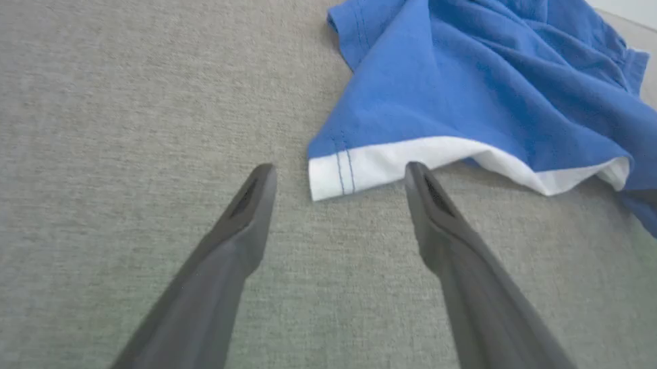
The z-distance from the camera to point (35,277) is 10.8 cm.
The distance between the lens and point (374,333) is 13.5 cm.
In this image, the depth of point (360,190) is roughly 15.4 cm.
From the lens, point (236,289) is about 7.9 cm away.
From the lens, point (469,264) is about 7.3 cm away.
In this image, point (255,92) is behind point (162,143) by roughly 2.4 cm.
